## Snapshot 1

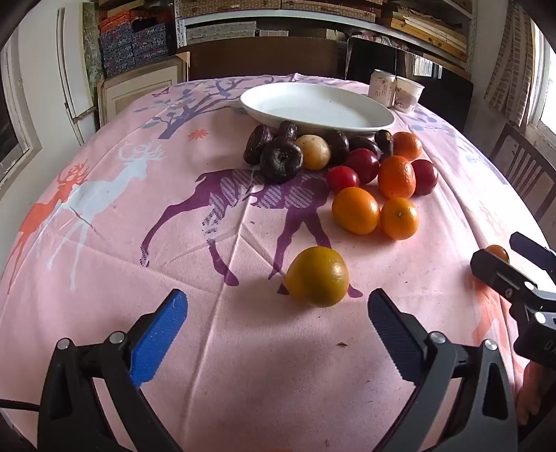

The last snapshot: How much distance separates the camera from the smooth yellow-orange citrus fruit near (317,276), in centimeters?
Maybe 11.6 cm.
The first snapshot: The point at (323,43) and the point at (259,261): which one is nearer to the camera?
Pretty sure it's the point at (259,261).
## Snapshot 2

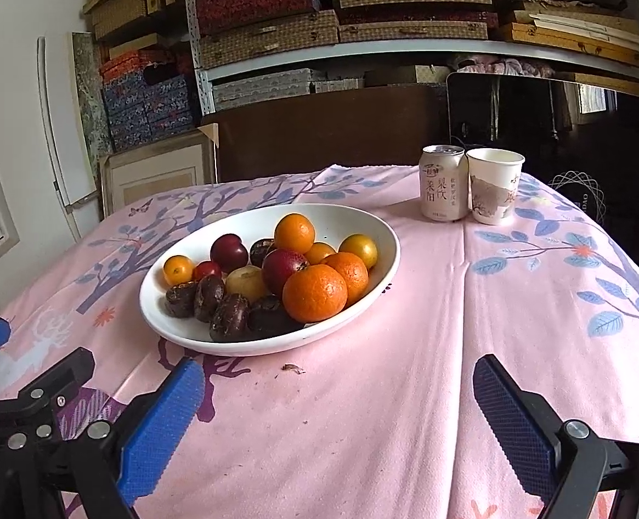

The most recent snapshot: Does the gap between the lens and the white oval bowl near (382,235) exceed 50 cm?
nope
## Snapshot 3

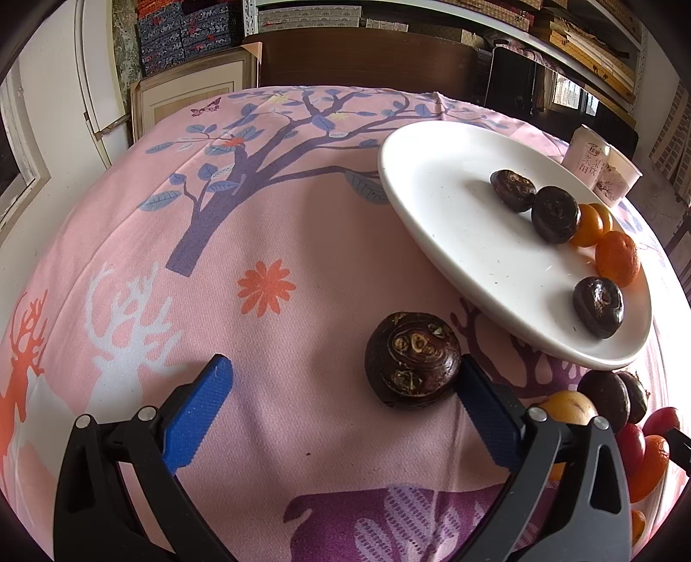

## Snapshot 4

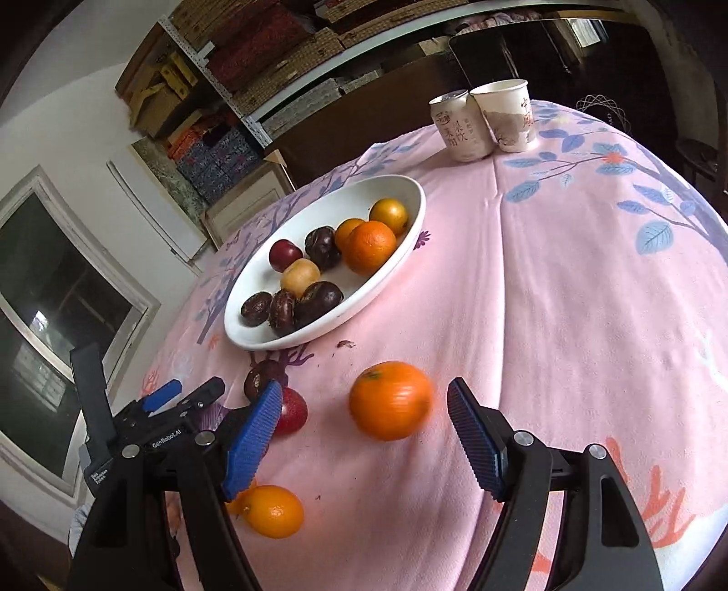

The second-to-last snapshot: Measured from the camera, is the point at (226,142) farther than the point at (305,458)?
yep
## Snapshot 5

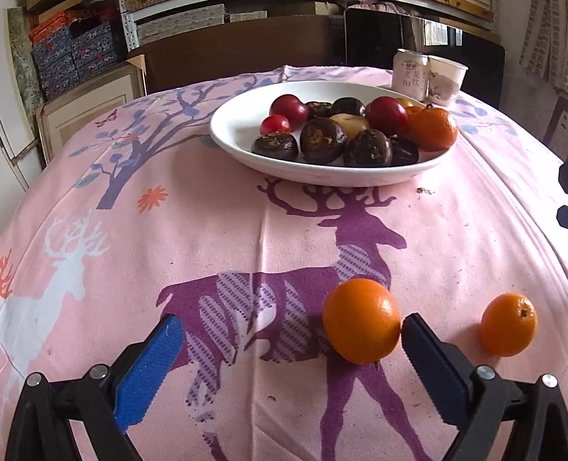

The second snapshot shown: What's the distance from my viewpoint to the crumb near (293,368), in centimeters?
That's 23.6 cm.
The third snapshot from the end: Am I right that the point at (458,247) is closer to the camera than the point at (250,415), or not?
nope
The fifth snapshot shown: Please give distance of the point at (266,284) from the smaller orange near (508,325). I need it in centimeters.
I'd say 13.7 cm.
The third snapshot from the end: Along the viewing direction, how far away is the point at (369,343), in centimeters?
About 10.9 cm from the camera.
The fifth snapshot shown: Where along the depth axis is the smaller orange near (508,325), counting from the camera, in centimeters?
Maybe 8.9 cm.
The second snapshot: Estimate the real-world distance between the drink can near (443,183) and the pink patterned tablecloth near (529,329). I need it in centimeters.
That's roughly 21.9 cm.
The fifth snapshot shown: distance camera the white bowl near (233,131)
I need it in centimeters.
That's 26.7 cm.
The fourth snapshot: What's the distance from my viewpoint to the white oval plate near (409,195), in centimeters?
Looks like 26.8 cm.
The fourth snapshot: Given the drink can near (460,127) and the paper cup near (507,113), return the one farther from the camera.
The drink can.
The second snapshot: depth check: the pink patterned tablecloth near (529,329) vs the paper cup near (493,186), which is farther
The paper cup lies farther out.
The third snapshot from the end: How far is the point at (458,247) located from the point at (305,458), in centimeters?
13.7 cm or so.
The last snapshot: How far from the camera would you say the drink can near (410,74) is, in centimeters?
About 34.7 cm.
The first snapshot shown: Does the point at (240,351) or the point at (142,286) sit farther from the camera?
The point at (142,286) is further away.
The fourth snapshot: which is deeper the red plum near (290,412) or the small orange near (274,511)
The red plum, it's more distant.
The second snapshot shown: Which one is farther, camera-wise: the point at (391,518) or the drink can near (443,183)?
The drink can near (443,183) is the more distant one.
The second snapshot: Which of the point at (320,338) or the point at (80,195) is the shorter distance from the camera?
The point at (320,338) is closer.
